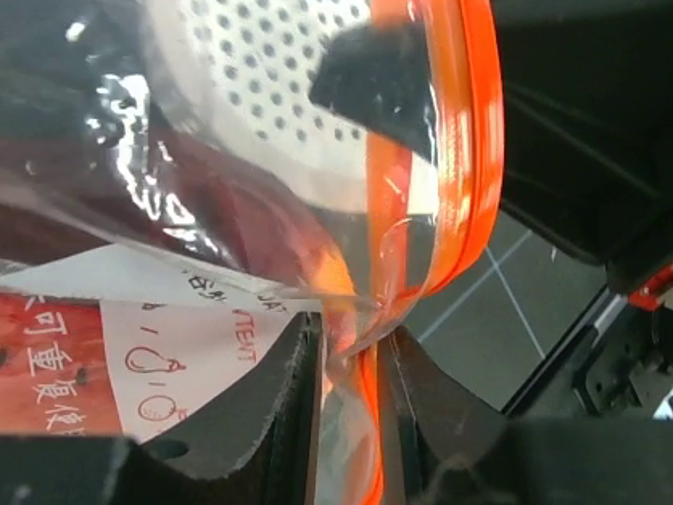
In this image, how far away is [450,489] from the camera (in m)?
0.047

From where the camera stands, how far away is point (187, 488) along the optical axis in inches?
1.73

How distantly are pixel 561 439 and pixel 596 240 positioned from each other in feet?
0.423

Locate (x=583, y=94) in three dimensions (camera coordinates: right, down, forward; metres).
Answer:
(0.053, -0.034, 0.134)

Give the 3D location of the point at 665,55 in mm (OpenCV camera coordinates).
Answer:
(65, -39, 122)

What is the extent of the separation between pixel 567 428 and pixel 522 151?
12.3 cm

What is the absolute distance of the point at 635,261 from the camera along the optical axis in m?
0.142

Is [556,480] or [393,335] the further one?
[393,335]

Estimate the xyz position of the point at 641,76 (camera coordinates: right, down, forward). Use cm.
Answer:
(6.3, -3.6, 12.7)

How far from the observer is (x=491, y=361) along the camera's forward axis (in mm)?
367

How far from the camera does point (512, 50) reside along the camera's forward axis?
0.131m

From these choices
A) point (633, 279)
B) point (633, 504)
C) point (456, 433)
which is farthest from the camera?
point (633, 279)

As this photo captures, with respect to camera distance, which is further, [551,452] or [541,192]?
[541,192]

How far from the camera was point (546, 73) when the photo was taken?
0.133 m

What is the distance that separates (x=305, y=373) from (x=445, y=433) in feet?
0.130

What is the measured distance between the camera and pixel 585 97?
0.135 metres

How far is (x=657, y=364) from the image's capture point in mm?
431

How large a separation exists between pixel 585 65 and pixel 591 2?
0.043 ft

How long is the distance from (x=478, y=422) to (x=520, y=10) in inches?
3.39

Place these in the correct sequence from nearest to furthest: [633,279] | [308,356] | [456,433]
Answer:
[456,433] < [308,356] < [633,279]

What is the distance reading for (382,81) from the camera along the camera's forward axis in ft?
0.455

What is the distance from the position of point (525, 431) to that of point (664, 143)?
123 mm

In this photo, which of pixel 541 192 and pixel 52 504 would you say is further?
pixel 541 192
